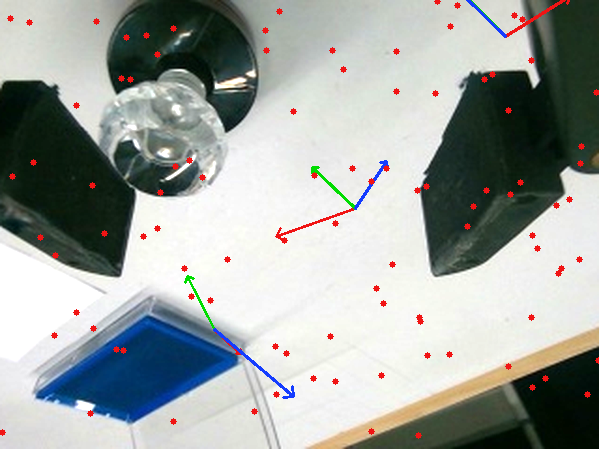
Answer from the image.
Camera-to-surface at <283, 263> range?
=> 25.4 centimetres.
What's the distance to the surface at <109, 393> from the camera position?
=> 30.7 centimetres.
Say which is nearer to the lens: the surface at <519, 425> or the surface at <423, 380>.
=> The surface at <423, 380>.
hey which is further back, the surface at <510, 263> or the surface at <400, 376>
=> The surface at <400, 376>.
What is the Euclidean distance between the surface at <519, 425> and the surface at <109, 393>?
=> 164.4 centimetres.
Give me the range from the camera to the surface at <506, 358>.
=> 39.7 centimetres.
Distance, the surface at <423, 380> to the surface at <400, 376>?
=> 3.2 centimetres.
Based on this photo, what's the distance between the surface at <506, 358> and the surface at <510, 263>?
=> 16.1 centimetres.
